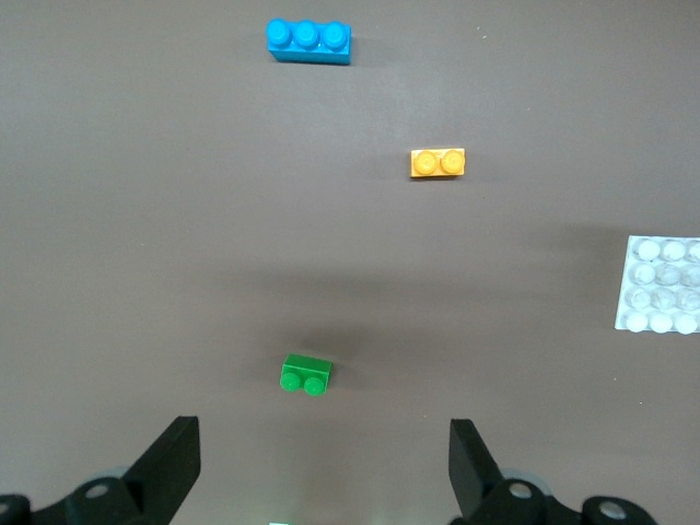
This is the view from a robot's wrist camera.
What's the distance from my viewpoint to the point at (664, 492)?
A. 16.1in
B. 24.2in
B
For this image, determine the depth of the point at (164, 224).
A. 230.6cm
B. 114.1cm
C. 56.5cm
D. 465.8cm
C
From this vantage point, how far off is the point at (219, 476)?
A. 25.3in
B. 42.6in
A
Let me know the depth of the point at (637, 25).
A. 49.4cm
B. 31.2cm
A
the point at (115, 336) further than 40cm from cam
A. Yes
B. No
A
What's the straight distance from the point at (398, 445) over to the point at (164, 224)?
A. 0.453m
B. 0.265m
A
